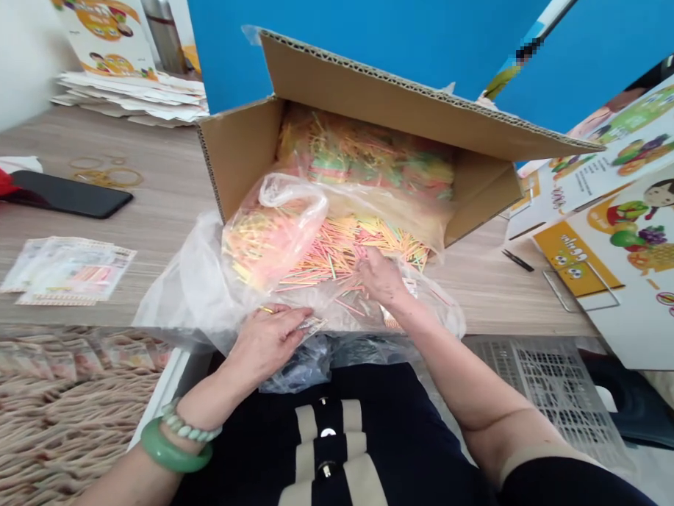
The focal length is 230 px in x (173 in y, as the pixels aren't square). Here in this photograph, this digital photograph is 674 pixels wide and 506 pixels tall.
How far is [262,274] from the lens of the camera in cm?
34.9

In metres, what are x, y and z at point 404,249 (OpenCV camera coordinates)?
(0.147, -0.009, 0.481)

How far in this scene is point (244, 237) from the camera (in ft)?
1.26

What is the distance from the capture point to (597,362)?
992 millimetres

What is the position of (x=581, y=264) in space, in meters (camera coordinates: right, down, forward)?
(0.656, 0.042, 0.550)

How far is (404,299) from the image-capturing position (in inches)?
12.40

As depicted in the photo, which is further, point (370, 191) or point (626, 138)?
point (626, 138)

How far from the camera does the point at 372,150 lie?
433 mm

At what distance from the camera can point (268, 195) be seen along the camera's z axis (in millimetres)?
307

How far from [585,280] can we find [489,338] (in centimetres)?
54.9

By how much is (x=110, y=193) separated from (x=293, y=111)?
366 mm

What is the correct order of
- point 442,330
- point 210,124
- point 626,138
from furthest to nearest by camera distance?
point 626,138, point 442,330, point 210,124

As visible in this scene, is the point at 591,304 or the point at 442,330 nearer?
the point at 442,330

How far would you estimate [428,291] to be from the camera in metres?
0.45

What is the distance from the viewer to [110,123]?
535mm

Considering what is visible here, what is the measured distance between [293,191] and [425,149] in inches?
13.82

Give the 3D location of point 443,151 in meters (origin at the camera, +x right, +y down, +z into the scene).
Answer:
(0.239, -0.300, 0.485)

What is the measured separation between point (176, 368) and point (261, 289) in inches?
9.86

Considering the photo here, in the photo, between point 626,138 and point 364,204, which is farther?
point 626,138

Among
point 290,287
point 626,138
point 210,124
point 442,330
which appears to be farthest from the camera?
point 626,138

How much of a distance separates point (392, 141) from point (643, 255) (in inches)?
24.96

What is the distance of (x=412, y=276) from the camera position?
1.514 feet

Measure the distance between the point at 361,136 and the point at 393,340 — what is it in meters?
0.52
